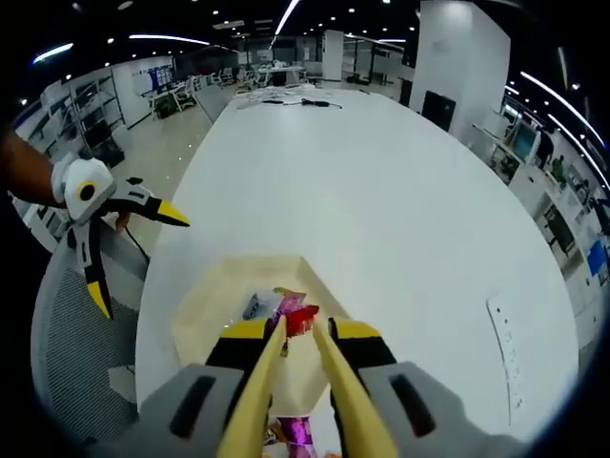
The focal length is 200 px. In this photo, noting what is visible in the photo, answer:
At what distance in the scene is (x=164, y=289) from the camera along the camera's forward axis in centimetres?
25.2

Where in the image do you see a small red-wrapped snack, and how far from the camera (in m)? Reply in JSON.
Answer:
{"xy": [299, 318], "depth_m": 0.125}

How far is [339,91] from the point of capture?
123.4 centimetres

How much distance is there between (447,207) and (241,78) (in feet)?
21.442

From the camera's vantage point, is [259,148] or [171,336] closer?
[171,336]

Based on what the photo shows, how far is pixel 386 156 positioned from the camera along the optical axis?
1.685 feet

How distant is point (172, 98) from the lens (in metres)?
3.688

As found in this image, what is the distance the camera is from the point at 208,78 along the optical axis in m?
4.287

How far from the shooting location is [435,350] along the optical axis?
0.195 metres

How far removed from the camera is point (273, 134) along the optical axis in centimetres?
60.0

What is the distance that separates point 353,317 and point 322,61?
6.297 m

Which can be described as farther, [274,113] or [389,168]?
[274,113]

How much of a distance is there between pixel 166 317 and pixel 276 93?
121.8cm

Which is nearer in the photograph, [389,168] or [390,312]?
[390,312]

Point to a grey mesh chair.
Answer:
(76, 363)

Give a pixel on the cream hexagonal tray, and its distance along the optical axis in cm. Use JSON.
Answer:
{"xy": [205, 305], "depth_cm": 23.3}

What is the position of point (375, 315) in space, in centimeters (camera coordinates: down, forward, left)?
(11.2, 23.8, -9.7)

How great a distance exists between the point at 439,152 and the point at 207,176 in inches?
30.91

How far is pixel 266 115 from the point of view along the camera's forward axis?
29.39 inches

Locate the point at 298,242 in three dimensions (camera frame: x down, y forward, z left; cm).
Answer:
(1.8, 31.7, 0.6)
